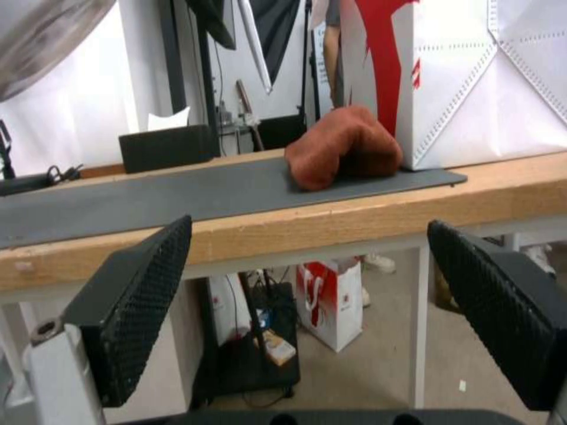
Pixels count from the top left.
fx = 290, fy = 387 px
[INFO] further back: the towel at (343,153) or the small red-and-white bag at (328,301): The small red-and-white bag
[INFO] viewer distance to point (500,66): 32.0 cm
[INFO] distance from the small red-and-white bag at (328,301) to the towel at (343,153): 105.9 cm
